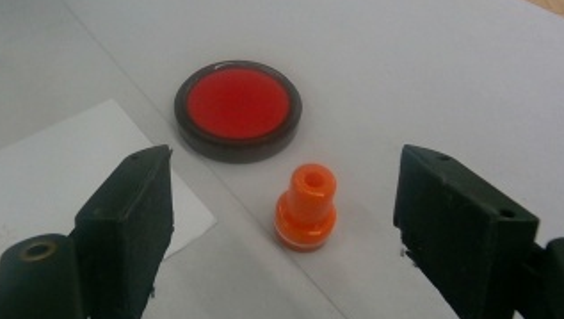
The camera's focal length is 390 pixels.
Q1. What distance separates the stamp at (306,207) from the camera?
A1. about 6.0 inches

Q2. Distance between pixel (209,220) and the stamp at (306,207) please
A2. about 2.0 inches

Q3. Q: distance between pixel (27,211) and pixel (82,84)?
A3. about 3.5 inches

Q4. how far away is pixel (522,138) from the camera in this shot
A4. about 8.9 inches

